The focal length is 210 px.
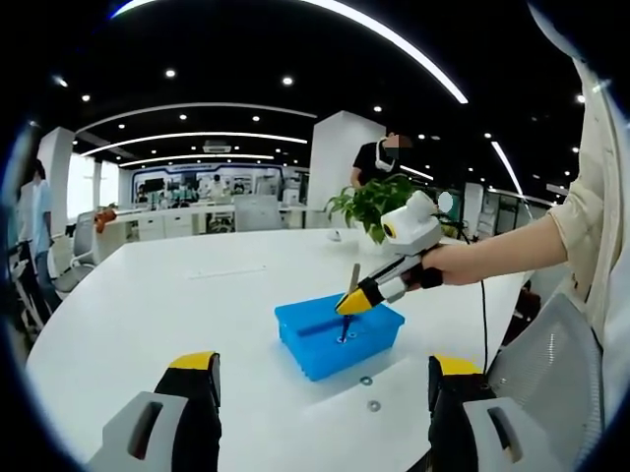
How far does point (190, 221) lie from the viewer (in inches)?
83.66

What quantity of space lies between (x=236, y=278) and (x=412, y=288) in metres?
0.422

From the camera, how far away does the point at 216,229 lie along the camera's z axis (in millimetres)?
4040

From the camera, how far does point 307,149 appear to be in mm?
4689

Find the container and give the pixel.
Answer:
(312, 346)

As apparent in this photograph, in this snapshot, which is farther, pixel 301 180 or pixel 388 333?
pixel 301 180

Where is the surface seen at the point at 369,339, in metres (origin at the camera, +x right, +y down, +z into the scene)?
(0.058, 0.113, 0.257)

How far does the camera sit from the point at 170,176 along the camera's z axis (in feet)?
12.554

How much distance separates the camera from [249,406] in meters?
0.177

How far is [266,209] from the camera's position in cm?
176.9

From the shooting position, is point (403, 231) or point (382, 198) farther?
point (382, 198)

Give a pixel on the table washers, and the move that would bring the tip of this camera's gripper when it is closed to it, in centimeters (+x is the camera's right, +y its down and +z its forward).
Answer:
(364, 381), offset (4.6, 10.6, 11.7)

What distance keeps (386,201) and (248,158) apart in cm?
490.4

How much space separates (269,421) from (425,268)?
0.866 ft

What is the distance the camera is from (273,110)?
314.4 centimetres

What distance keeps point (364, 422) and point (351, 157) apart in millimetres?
3169

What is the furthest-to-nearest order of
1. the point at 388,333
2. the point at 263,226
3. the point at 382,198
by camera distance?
the point at 263,226 → the point at 382,198 → the point at 388,333

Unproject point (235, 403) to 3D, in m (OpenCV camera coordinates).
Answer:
(-0.103, 0.170, 0.175)

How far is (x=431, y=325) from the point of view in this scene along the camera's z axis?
35.9cm
